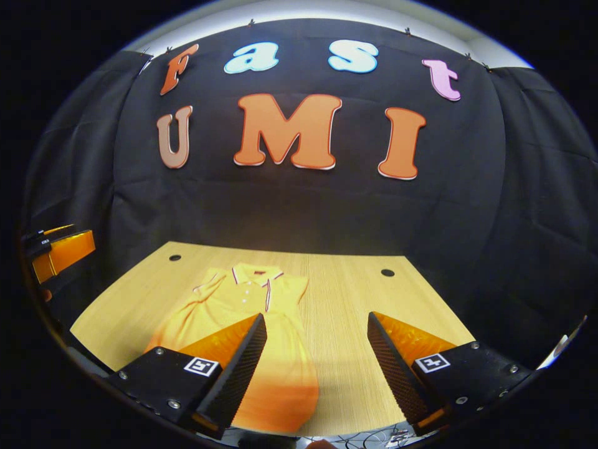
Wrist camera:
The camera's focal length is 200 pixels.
Operator: Verify: the spot at <429, 315> has smaller depth from the camera than the spot at <425, 97>. Answer yes or no.
Robot: Yes
Operator: camera to the spot at <246, 100> distance pls
Use a full sentence.
Robot: The distance from the camera to the spot at <246, 100> comes out to 0.548 meters.
Operator: distance camera the spot at <204, 273>
Use a full sentence.
Robot: The spot at <204, 273> lies at roughly 0.608 meters from the camera.
Operator: How far is the spot at <429, 315> away from the spot at <204, 273>? Use a full sentence.
Robot: The spot at <429, 315> and the spot at <204, 273> are 0.709 meters apart.
Operator: Estimate how far from the lens the spot at <144, 255> is. Use a full sentence.
Robot: Seen from the camera, the spot at <144, 255> lies at a depth of 0.750 meters.
Operator: Checking: how far is the spot at <302, 255> from my camera right now? Use a full sentence.
Robot: The picture puts the spot at <302, 255> at a depth of 0.791 meters.
Operator: What depth does the camera see the spot at <334, 143> at? Use a full sentence.
Robot: The distance from the camera to the spot at <334, 143> comes out to 0.601 meters.
